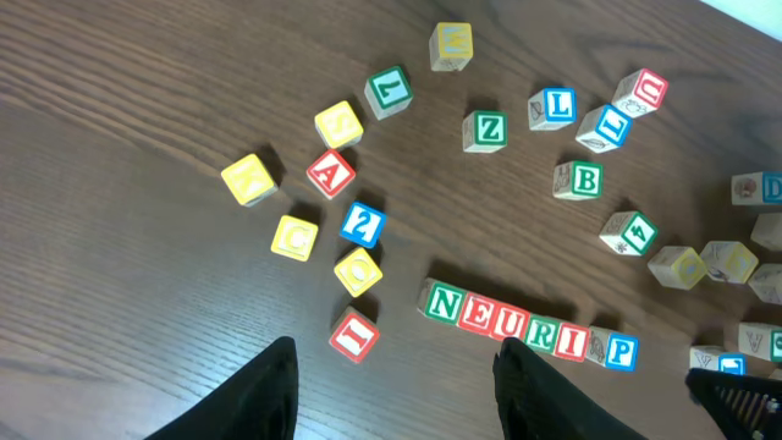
Out of the yellow cube at column 357, row 270 and the blue-lettered cube at column 606, row 124, which is bigger in real life?
Answer:
The blue-lettered cube.
The yellow cube at column 357, row 270 doesn't move. Which way, right or left, does the blue-lettered cube at column 606, row 124 need to travel in the image to reach it?
Answer:
Left.
I need the image direction: is the yellow cube at column 357, row 270 up or down from the blue-lettered cube at column 606, row 124 in this shot?
Answer:
Down.
